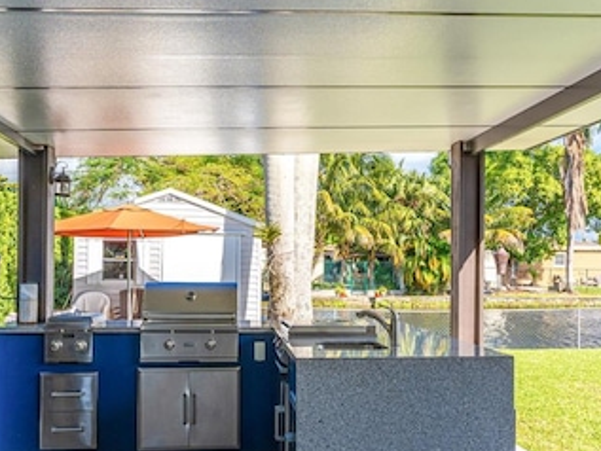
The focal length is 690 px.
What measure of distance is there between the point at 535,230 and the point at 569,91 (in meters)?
23.8

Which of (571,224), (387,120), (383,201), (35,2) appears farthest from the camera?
(383,201)

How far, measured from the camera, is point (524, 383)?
965 cm

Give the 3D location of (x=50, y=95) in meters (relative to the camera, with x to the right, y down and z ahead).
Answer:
(-1.48, -0.77, 4.01)

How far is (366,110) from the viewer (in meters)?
4.69

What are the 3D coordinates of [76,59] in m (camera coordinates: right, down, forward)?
(-1.08, -0.80, 3.31)

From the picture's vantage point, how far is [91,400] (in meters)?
4.99

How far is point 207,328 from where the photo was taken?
202 inches

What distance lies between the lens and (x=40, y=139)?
5427mm

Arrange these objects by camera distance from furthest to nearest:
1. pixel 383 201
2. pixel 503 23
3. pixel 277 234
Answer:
1. pixel 383 201
2. pixel 277 234
3. pixel 503 23

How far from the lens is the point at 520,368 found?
35.3 ft

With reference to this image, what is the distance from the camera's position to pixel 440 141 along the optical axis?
5.92 m

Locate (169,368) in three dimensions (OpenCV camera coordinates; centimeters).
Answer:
(-98, 107, 507)

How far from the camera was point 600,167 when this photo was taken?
28.7m

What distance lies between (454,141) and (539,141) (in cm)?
68

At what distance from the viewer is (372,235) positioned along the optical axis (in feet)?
81.4

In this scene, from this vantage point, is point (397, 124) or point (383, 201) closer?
point (397, 124)

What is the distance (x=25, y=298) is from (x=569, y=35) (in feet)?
13.8

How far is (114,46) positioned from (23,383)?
9.78 feet

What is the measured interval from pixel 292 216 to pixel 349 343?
5.47 meters

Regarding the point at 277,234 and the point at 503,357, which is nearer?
the point at 503,357

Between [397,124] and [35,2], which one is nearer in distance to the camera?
[35,2]

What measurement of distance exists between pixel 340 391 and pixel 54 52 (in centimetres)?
212
